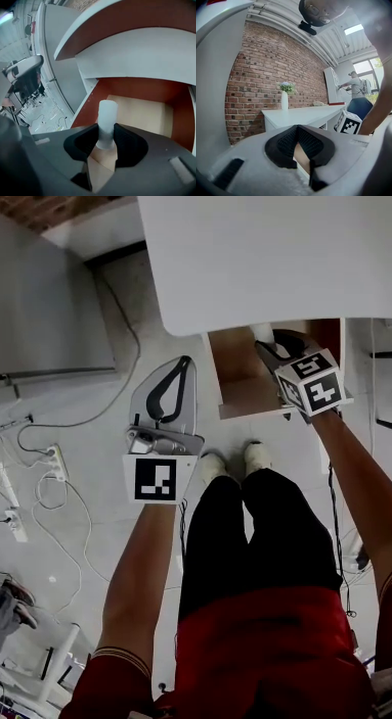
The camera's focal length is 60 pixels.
- farther target (the point at (57, 67), the small white cylinder at pixel (108, 118)): point at (57, 67)
- real distance the point at (107, 146) to the small white cylinder at pixel (108, 118) (cm): 6.3
- the point at (101, 137) distance from the point at (71, 104) (cm): 53.0
- line length the point at (100, 145) to the point at (57, 67) (cm): 54.9
- farther of the point at (71, 104) and the point at (107, 146): point at (71, 104)
- the point at (69, 105) depth value (cm): 55.2
- the point at (110, 129) distance to camera (cm): 9.6
- Euclidean distance the point at (110, 129) to the point at (69, 105) (cm): 54.9
